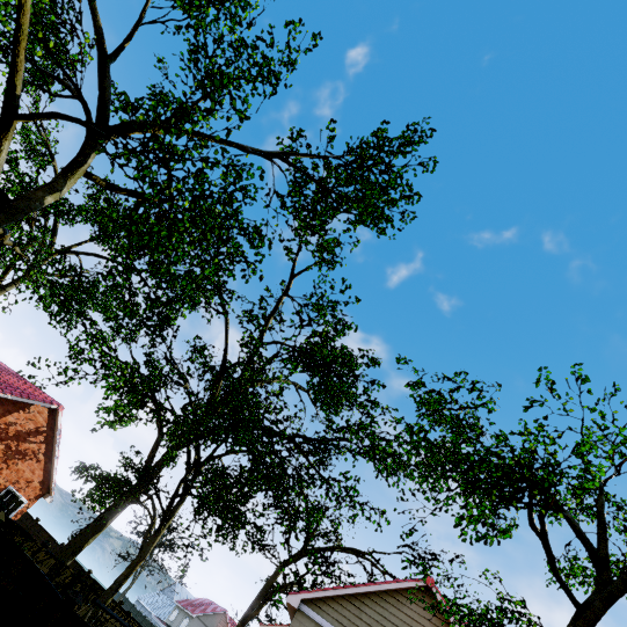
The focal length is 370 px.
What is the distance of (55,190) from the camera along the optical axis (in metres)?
7.00

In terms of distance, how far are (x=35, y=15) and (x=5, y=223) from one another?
12.9ft

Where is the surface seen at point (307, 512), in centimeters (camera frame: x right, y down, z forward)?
(-36, 1112, 2084)

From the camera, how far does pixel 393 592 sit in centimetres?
1467

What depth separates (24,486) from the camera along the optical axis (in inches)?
821

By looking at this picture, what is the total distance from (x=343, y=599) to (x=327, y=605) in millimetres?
661

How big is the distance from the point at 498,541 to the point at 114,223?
40.8 feet

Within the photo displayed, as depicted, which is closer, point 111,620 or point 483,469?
point 483,469

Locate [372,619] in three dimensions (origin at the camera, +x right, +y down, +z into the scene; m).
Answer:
(2.18, 11.38, 14.04)

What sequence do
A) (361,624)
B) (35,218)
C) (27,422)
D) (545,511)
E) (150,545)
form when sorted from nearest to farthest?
(545,511) → (361,624) → (150,545) → (27,422) → (35,218)

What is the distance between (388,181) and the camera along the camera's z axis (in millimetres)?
10647

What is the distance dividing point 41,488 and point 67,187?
22.8 m

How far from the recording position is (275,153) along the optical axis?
9.33 m

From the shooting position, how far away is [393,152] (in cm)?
1030

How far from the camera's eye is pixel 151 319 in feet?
58.0

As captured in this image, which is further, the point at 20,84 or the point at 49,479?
the point at 49,479

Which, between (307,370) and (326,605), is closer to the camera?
(326,605)

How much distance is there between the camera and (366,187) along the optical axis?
29.1 ft

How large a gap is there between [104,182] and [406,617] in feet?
57.1

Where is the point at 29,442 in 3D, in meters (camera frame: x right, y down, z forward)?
(-16.08, 7.25, 20.32)

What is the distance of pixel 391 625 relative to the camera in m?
13.9

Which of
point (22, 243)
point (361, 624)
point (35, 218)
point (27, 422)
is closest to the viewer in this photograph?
point (22, 243)

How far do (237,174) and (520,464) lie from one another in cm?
831
